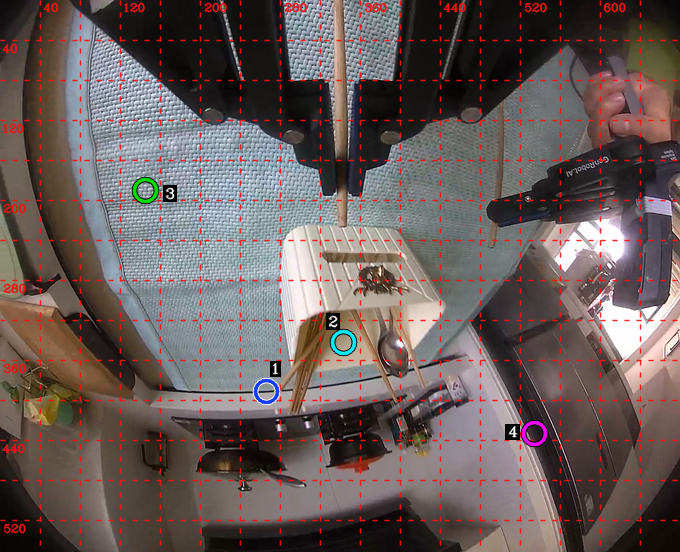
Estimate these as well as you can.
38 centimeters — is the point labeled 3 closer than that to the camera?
Yes.
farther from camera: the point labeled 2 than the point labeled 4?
No.
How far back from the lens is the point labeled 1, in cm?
60.4 centimeters.
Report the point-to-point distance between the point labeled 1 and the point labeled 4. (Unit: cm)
88.0 centimeters.
